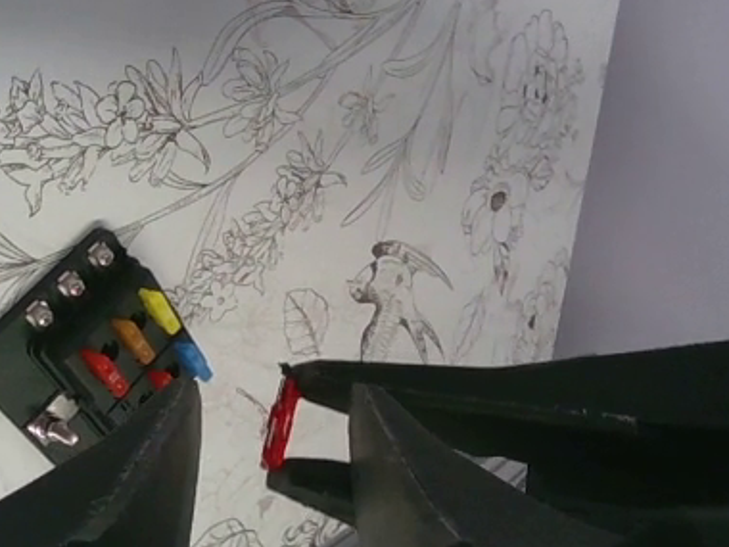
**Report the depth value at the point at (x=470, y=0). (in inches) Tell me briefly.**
From the lens, the point at (x=470, y=0) is about 17.5 inches away.

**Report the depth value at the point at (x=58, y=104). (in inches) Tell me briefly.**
From the lens, the point at (x=58, y=104) is about 9.5 inches away.

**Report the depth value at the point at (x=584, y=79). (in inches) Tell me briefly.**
From the lens, the point at (x=584, y=79) is about 24.2 inches away.

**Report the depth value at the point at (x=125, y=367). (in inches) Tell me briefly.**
From the lens, the point at (x=125, y=367) is about 10.2 inches away.

